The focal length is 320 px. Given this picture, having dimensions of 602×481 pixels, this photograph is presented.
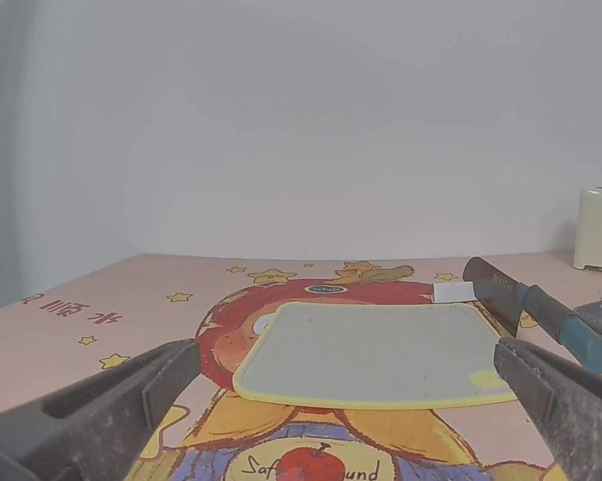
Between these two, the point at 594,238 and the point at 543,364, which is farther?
the point at 594,238

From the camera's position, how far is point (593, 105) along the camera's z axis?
54.5 centimetres

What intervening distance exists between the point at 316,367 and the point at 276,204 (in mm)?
430

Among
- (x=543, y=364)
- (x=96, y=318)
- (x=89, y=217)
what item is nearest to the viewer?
(x=543, y=364)

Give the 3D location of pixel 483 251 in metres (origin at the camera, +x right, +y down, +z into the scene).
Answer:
(0.405, 0.035, 0.639)

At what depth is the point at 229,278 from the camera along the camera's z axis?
0.555 m

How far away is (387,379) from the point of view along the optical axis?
25.6 cm

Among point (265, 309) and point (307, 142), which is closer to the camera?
point (265, 309)

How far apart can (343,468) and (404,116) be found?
619 mm

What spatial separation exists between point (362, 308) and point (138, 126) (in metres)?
0.628

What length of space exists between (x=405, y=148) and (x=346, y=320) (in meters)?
0.409

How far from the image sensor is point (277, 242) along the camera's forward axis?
2.218 ft

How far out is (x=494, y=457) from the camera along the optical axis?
0.158 metres

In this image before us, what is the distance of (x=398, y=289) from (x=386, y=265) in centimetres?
14.6

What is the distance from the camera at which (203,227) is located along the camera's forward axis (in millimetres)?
686

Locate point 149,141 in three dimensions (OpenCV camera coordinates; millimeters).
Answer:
(-351, -216, 664)

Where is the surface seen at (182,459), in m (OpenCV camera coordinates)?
(-0.077, 0.142, 0.178)

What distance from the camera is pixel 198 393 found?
0.816ft

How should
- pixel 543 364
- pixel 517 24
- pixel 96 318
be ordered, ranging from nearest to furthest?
pixel 543 364 < pixel 96 318 < pixel 517 24

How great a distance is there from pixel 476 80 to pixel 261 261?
0.618m

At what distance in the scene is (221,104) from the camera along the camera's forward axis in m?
0.634

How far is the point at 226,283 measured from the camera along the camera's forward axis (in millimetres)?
524
